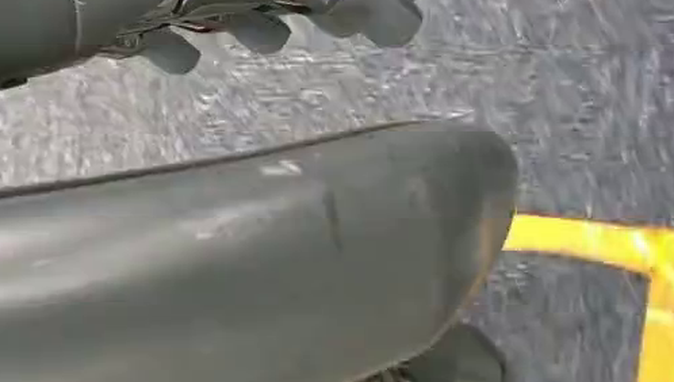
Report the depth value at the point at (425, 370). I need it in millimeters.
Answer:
616
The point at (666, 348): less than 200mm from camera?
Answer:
No.
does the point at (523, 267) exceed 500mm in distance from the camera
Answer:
Yes.
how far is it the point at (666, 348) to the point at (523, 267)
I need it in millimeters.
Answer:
132
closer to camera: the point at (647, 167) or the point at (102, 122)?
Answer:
point at (647, 167)
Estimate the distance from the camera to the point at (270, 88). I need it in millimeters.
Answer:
706
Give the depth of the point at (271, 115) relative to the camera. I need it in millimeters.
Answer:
707
